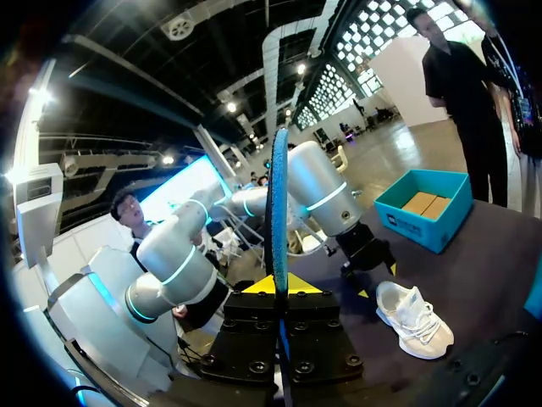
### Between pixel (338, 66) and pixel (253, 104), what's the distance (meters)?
4.079 meters

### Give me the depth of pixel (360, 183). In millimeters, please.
3539 millimeters

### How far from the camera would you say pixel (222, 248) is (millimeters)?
4088 millimeters

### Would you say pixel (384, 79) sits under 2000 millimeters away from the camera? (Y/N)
N

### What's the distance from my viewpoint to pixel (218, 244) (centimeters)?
408.8 centimeters

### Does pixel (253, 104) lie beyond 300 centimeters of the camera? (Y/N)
Y

